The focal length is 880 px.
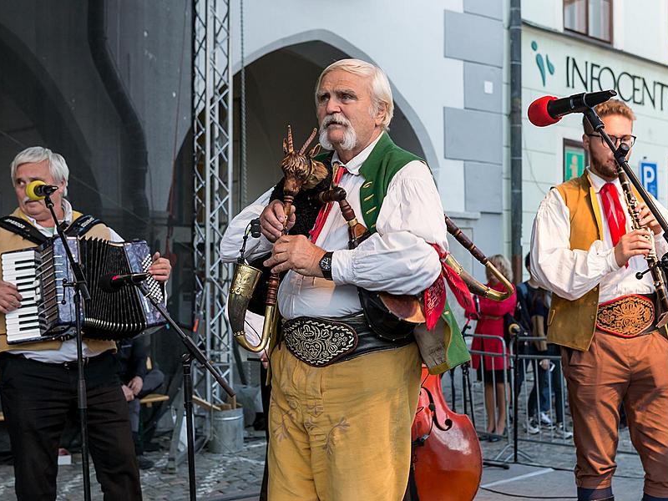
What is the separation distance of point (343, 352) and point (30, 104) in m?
4.85

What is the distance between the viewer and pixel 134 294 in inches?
163

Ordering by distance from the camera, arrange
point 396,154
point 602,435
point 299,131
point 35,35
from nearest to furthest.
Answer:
point 396,154 < point 602,435 < point 35,35 < point 299,131

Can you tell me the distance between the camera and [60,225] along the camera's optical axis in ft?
12.3

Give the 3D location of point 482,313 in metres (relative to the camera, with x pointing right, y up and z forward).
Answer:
(1.30, -0.55, 7.73)

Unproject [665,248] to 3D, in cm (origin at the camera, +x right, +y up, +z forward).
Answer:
(146, 1, 388)

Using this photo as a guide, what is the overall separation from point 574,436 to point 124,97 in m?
4.78

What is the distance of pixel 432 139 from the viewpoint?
33.6 feet

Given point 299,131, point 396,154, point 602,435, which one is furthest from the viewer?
point 299,131

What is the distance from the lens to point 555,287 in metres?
3.77

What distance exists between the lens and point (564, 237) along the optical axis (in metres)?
3.90

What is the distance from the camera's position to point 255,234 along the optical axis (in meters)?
2.92

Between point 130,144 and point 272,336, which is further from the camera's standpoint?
point 130,144

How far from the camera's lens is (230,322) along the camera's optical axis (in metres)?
2.97

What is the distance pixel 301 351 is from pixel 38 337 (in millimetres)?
1483

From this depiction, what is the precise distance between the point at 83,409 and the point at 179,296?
371 cm

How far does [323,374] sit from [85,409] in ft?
4.67

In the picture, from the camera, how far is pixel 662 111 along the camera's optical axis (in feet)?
44.2

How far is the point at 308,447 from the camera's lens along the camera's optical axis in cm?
285

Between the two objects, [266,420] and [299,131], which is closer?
[266,420]

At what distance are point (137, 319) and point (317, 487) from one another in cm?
156

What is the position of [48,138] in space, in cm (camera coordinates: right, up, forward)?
(-221, 87, 680)

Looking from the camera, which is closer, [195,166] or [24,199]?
[24,199]
